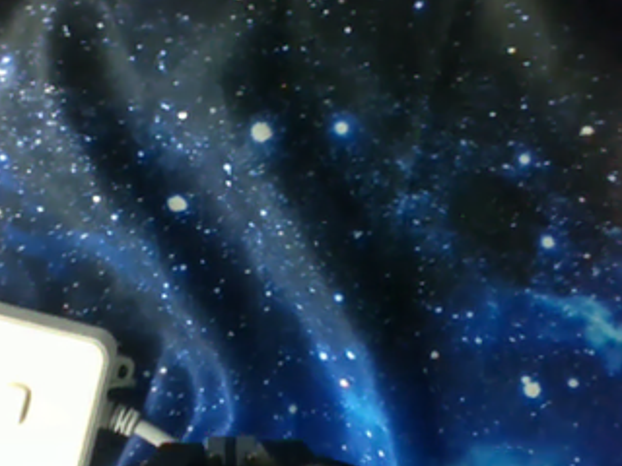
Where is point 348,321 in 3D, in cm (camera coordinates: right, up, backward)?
(1.7, -4.0, -40.4)

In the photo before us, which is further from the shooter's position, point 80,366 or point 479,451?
point 479,451

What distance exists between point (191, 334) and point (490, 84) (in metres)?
0.177

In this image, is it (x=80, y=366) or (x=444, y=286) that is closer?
(x=80, y=366)

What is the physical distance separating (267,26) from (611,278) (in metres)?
0.193

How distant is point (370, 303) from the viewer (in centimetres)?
40.3

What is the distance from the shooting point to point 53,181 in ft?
1.307

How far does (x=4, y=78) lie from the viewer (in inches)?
15.51

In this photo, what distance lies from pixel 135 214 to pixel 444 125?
146 mm

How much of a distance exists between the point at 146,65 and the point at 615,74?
20.9cm

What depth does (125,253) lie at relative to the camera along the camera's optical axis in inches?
15.79

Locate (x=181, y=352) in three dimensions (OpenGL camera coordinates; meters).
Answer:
(-0.060, -0.056, -0.408)

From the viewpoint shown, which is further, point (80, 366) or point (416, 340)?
point (416, 340)

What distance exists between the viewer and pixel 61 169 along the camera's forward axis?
396 millimetres

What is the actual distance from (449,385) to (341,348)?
0.053m

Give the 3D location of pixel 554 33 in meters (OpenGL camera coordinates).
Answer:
(0.107, 0.088, -0.396)

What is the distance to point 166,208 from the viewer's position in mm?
401

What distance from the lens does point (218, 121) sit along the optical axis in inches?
15.54

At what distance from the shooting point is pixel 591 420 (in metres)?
0.417

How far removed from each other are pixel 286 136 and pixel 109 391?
146 millimetres

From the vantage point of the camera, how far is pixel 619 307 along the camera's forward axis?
1.349 feet
